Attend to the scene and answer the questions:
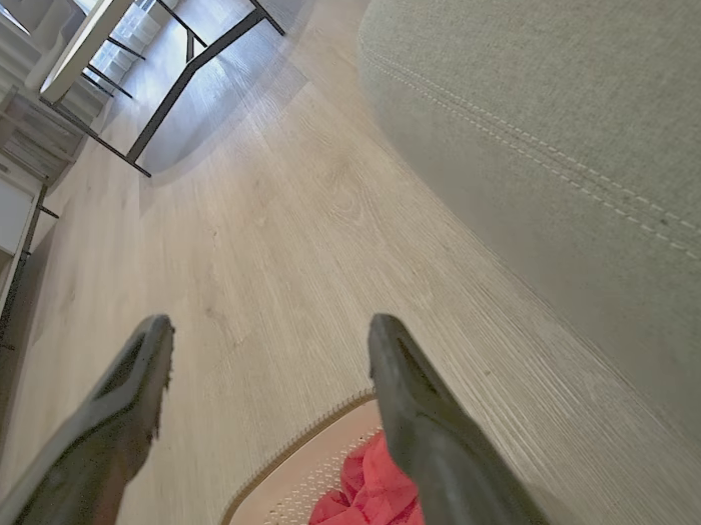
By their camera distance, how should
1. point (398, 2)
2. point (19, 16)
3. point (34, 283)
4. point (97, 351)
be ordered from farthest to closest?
1. point (19, 16)
2. point (34, 283)
3. point (97, 351)
4. point (398, 2)

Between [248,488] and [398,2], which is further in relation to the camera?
[248,488]

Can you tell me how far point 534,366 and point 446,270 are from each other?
0.181m

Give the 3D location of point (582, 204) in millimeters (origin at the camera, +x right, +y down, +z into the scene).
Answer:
(107, -28, 252)

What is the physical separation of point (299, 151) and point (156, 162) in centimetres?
99.1

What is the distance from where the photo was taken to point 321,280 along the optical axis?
0.864 meters

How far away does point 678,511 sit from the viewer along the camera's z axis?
44.0 centimetres

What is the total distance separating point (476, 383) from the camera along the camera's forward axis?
0.601 metres

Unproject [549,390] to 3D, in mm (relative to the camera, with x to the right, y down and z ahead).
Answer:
(200, 131, 551)

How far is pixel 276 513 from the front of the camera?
0.542m

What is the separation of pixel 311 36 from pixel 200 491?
1.239 meters

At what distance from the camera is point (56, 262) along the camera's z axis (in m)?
2.219

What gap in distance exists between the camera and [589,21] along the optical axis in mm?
257

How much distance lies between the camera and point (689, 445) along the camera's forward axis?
458 mm

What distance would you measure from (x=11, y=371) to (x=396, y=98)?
84.21 inches

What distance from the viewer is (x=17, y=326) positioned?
7.004 ft

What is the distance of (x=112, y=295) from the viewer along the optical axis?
1.503 m

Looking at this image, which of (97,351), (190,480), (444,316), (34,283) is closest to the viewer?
(444,316)

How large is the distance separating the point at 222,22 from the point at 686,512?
94.00 inches

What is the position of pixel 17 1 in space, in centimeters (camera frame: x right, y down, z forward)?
(-212.4, -168.9, 281.2)

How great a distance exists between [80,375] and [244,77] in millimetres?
1122

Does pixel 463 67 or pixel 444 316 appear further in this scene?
pixel 444 316

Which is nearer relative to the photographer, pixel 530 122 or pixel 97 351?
pixel 530 122
